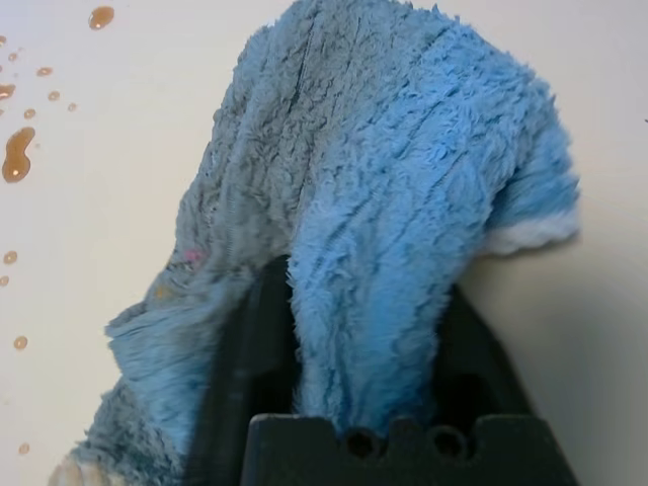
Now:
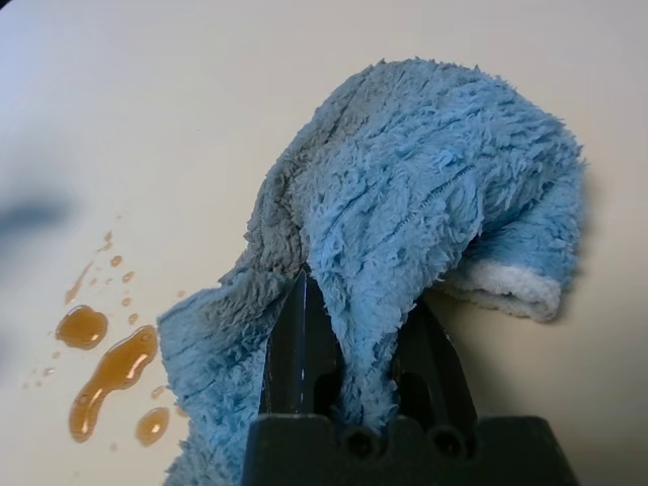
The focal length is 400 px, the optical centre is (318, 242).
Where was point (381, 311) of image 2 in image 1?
moved
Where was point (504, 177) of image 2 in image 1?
moved
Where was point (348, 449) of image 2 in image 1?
on the gripper
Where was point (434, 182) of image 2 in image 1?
moved
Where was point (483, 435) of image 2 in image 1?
on the gripper
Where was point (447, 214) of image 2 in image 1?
moved
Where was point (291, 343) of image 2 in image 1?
on the gripper
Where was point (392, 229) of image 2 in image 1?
moved
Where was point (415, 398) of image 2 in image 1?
on the gripper
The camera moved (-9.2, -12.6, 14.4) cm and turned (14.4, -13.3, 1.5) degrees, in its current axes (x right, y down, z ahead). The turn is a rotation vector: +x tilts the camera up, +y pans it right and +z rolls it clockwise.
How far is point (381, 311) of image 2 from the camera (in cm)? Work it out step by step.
In image 1: it moved, so can't triangulate
Depth by eye ≈ 8.3 cm
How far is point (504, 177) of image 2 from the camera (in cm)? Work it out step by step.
In image 1: it moved, so can't triangulate
Depth by eye ≈ 9.4 cm
